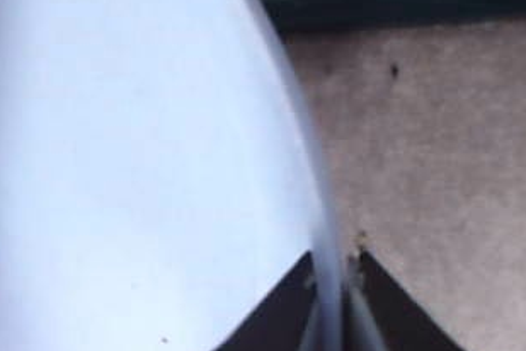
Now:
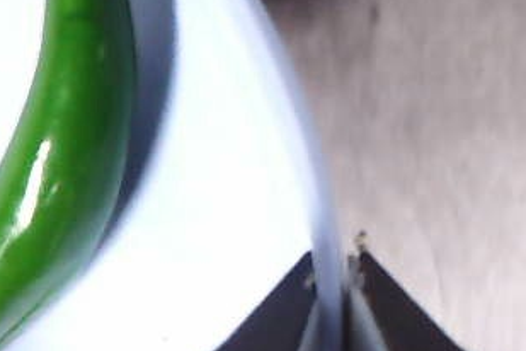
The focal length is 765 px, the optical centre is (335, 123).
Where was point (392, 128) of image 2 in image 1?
[396, 183]
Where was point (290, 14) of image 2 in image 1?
[309, 60]
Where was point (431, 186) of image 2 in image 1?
[427, 244]
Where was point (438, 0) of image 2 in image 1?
[458, 69]
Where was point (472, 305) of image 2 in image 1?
out of view
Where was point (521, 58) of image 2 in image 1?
out of view
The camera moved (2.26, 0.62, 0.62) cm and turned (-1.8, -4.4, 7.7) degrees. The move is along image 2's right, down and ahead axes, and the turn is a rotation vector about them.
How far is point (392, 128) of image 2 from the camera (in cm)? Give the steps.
Match in image 1: (396, 183)
Lens distortion: small
Corrected for the turn = (396, 183) rotated by (1.8, 4.4, -7.7) degrees = (461, 147)
Parallax in x = 461 - 392 = 69 px
Pixels from centre = 461 - 335 = 126 px
Depth = (focal length · move right - pixels from centre · move ahead) / parallax = (765 · 2.26 - 126 · 0.62) / 69 = (1728.9 - 78.12) / 69 = 1650.78 / 69 = 23.9 cm
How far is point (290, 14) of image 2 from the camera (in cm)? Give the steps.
Match in image 1: (309, 60)
Lens distortion: small
Corrected for the turn = (309, 60) rotated by (1.8, 4.4, -7.7) degrees = (358, 36)
Parallax in x = 358 - 290 = 68 px
Pixels from centre = 358 - 335 = 23 px
Depth = (focal length · move right - pixels from centre · move ahead) / parallax = (765 · 2.26 - 23 · 0.62) / 68 = (1728.9 - 14.26) / 68 = 1714.64 / 68 = 25.2 cm
